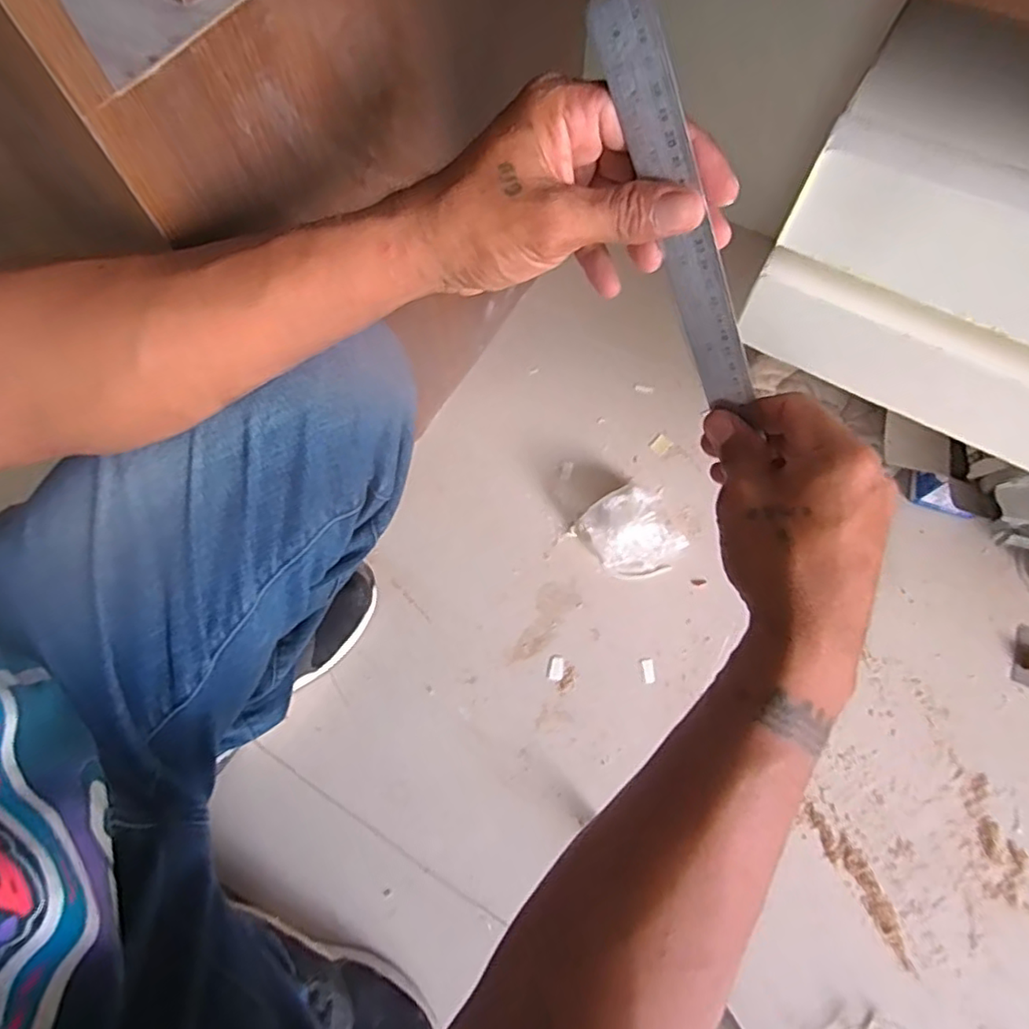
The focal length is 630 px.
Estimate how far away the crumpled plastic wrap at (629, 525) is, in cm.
69.1
